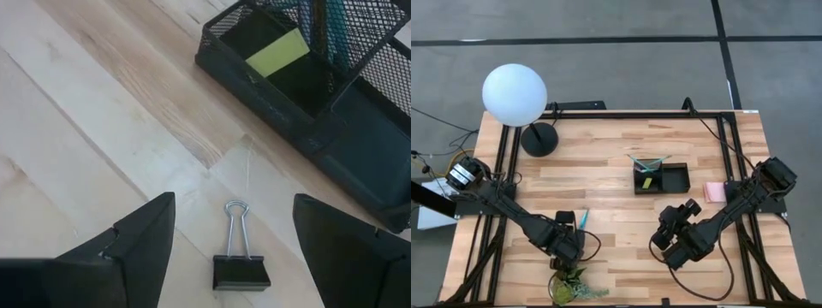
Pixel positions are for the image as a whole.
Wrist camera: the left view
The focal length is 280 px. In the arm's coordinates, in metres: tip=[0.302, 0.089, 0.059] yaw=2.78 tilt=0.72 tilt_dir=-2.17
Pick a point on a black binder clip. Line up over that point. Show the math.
Black binder clip: at (240, 263)
Spot straight below the gripper: (200, 223)
Error right in the image ≈ 0.025 m
Error up in the image ≈ -0.025 m
Image right, in the arm's axes = (cos(yaw), sin(yaw)) = (cos(2.78), sin(2.78)) = (-0.935, 0.354)
Image up, in the arm's axes = (-sin(yaw), cos(yaw)) = (-0.354, -0.935)
Move = error right · image right + error up · image up = 0.025 · (-0.935, 0.354) + (-0.025) · (-0.354, -0.935) = (-0.015, 0.032) m
Target = tip + move = (0.302, 0.089) + (-0.015, 0.032) = (0.287, 0.121) m
Length of the move = √((-0.015)² + 0.032²) = 0.035 m
Lined up before moving (within 0.02 m)? 0.035 ≥ 0.02, so no
